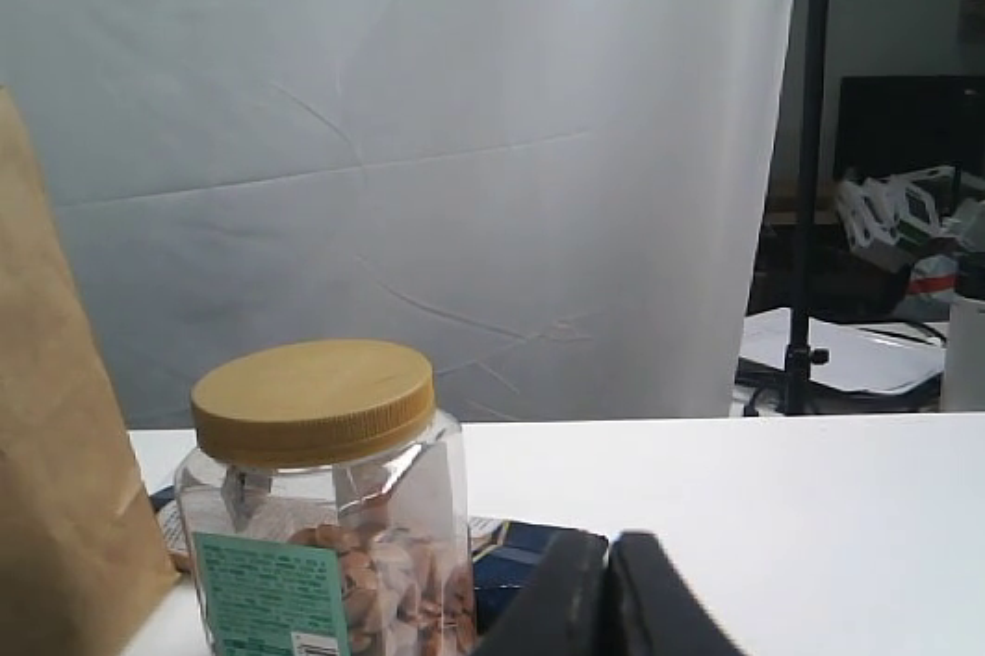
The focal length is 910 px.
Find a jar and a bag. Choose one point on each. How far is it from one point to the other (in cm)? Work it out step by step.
Jar: pixel (319, 486), depth ~ 35.1 cm
Bag: pixel (84, 564), depth ~ 40.1 cm
Offset across the image ~ 12.2 cm
Depth offset = 40.1 - 35.1 = 5.0 cm
Distance = sqrt(offset across the image**2 + depth offset**2) = sqrt(12.2**2 + 5.0**2) = 13.2 cm
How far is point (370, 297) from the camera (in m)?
1.020
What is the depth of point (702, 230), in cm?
98.7
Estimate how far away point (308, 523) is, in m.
0.354
